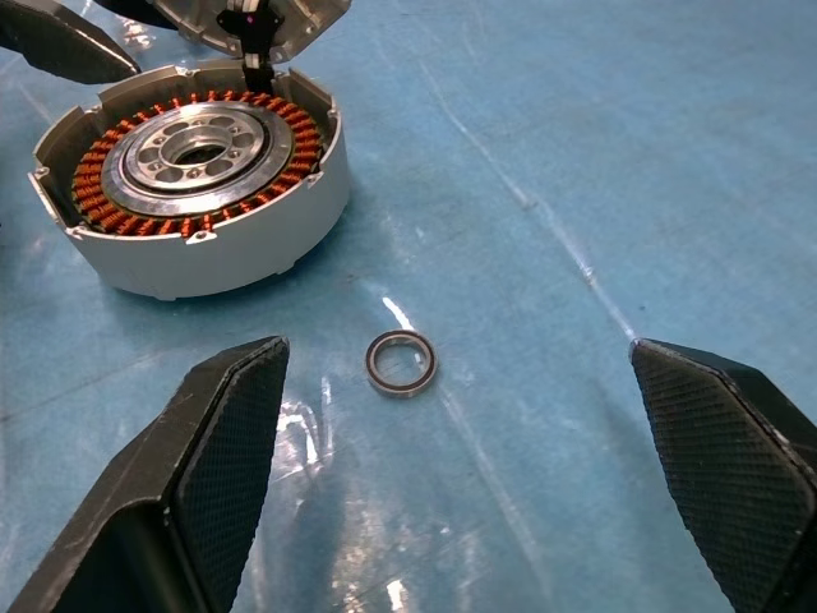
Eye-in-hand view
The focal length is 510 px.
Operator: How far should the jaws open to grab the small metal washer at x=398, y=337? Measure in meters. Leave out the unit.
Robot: 0.020
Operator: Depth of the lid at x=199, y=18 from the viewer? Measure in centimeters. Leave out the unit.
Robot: 17.5
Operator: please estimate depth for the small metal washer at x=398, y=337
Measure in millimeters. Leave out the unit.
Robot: 147
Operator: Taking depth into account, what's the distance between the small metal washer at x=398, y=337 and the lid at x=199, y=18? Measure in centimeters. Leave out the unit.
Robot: 13.4
